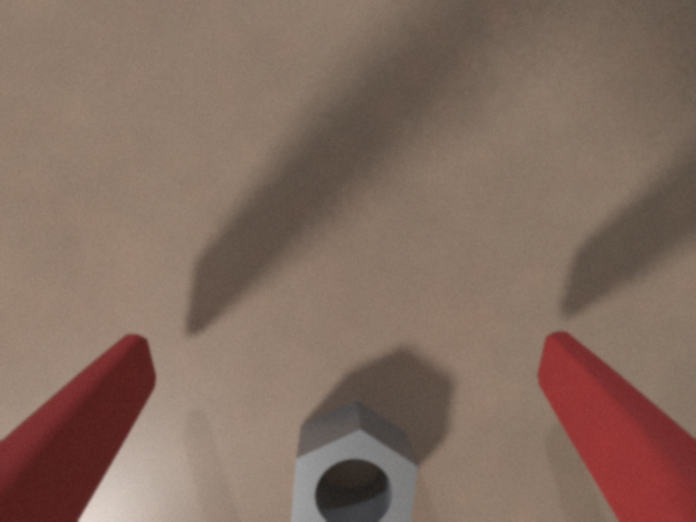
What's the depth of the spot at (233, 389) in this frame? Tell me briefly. The distance between the lens and the spot at (233, 389) is 12.0 cm.
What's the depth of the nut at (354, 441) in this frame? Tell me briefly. The distance between the lens and the nut at (354, 441) is 10.6 cm.
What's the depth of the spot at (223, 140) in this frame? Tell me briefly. The distance between the lens and the spot at (223, 140) is 11.2 cm.
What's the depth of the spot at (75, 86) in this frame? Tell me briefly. The distance between the lens and the spot at (75, 86) is 10.9 cm.
